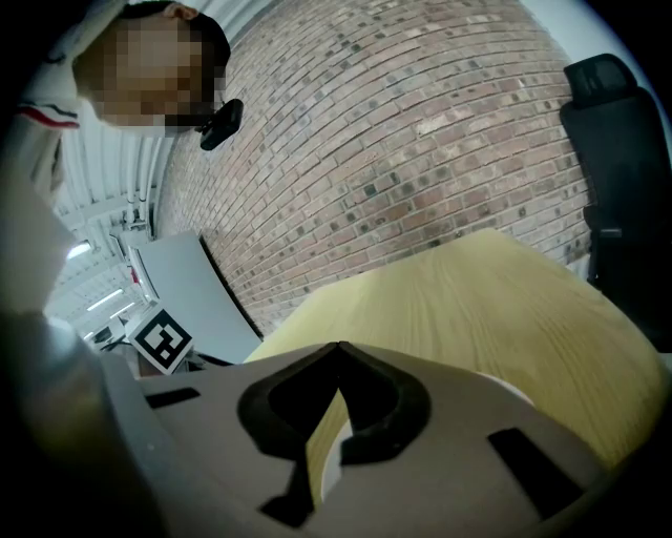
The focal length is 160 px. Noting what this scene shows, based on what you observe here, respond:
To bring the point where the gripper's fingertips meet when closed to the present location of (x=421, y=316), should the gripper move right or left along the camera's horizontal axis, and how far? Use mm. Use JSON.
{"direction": "right", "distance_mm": 127}

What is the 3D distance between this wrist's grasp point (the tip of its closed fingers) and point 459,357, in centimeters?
13.4

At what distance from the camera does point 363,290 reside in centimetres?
39.1

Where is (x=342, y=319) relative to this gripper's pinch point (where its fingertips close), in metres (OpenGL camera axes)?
(0.017, -0.063, -0.204)

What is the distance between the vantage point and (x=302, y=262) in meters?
0.829

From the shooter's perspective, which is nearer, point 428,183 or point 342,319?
point 342,319

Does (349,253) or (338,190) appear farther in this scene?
(349,253)

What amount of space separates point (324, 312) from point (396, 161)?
56.5 centimetres

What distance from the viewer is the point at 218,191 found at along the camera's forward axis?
871mm

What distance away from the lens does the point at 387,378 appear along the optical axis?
62mm

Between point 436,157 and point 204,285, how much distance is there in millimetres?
1631

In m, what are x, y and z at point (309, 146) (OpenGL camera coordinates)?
(-0.123, 0.499, -0.582)

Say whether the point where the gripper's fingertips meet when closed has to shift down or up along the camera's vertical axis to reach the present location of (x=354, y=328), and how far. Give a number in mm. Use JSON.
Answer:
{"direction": "down", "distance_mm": 62}

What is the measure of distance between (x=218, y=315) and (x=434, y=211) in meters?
1.557

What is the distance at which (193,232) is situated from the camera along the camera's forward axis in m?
1.060

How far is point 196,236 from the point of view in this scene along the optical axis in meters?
1.079

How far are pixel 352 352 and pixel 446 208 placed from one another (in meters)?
0.617

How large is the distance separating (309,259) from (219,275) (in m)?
1.038

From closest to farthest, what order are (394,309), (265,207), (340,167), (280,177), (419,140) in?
1. (394,309)
2. (419,140)
3. (340,167)
4. (280,177)
5. (265,207)

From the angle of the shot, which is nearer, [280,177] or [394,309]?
[394,309]

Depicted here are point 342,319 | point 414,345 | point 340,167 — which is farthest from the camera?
point 340,167

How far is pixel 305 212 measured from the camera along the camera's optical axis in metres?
0.714

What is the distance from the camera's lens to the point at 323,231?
0.718 m

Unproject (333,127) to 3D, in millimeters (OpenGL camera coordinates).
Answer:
(-18, 542, -519)

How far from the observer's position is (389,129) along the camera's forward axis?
459 mm

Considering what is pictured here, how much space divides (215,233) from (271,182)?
2.387ft

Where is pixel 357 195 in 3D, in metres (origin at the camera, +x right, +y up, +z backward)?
(0.079, 0.269, -0.603)
